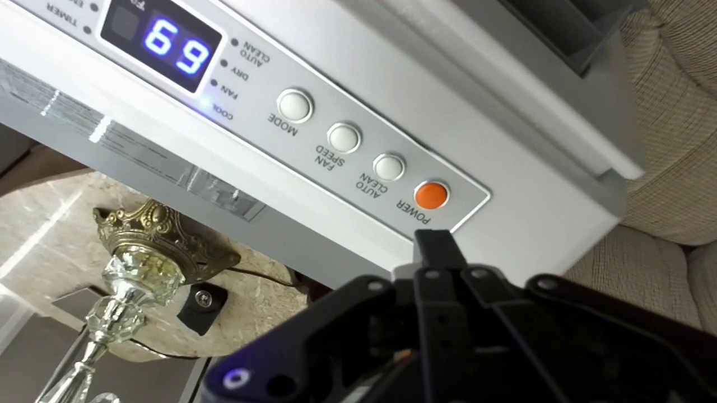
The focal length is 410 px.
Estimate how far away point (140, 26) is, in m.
0.167
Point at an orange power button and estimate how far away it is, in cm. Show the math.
Position in the image: (431, 195)
Edges: (414, 195), (450, 195)
Apparent size = 450 - 414 = 36 px
True size ≈ 1.8 cm
Distance = focal length × true size / apparent size = 410 × 1.8 / 36 = 20.5 cm
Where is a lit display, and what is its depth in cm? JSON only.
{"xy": [175, 45], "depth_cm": 17.1}
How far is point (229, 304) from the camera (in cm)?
81.9
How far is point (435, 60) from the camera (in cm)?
18.0
